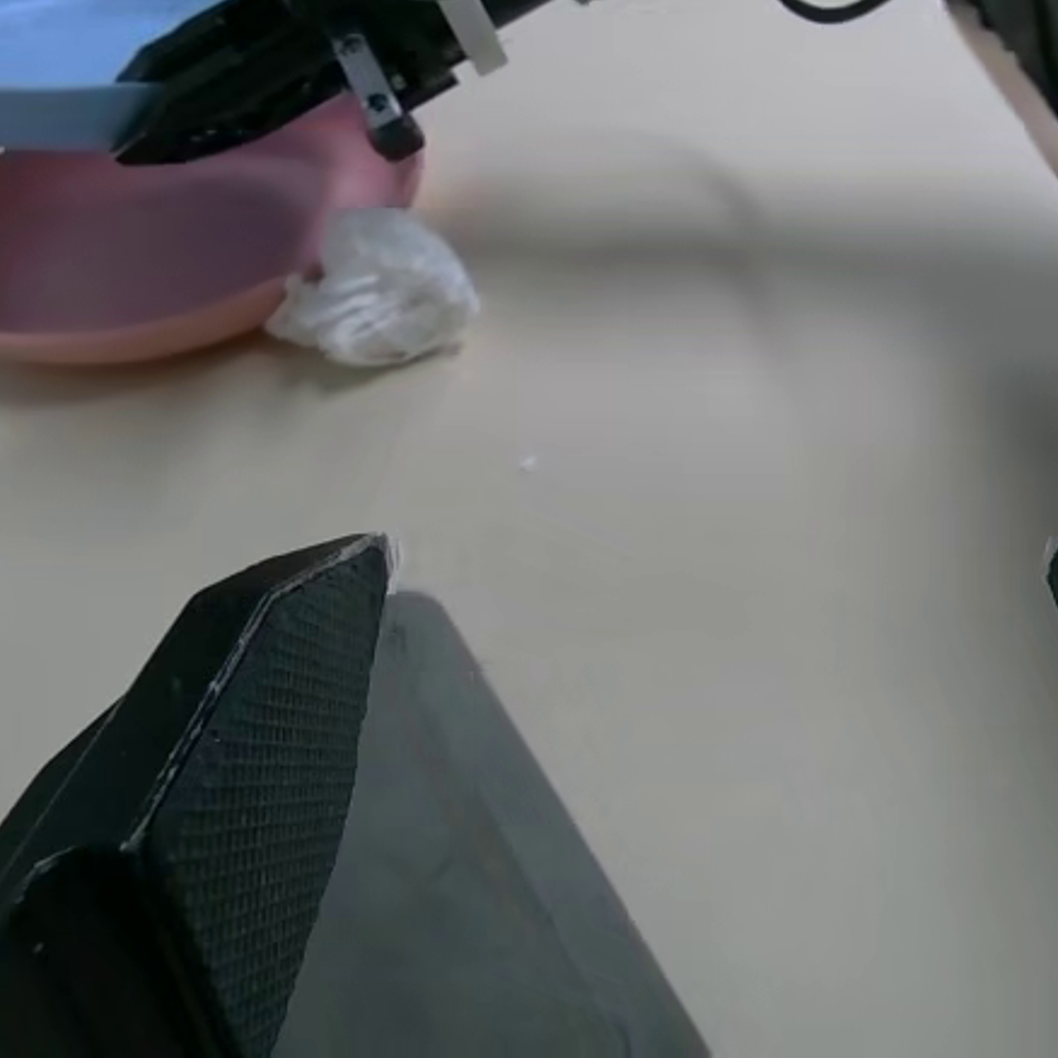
**Question:** How wide is the white tissue, for grasping purposes in cm? Return JSON.
**Answer:** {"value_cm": 4.9}

